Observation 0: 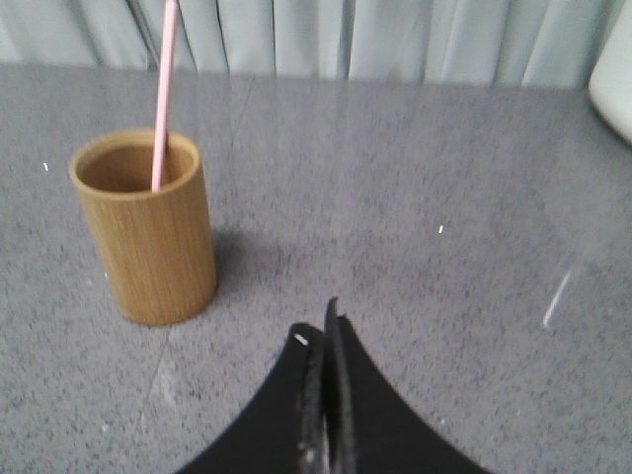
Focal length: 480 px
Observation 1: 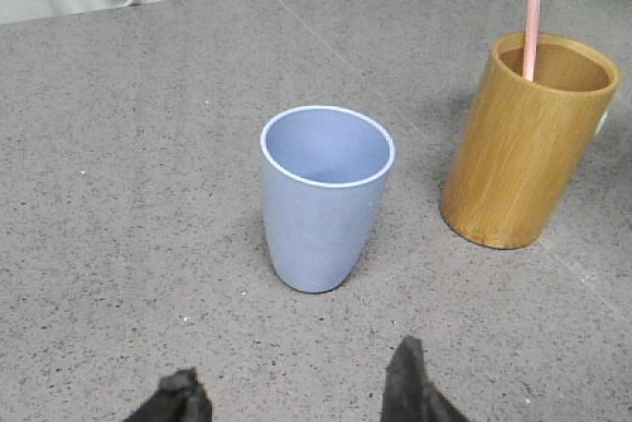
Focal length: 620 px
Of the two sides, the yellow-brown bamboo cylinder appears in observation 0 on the left.
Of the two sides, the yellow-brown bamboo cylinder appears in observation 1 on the right.
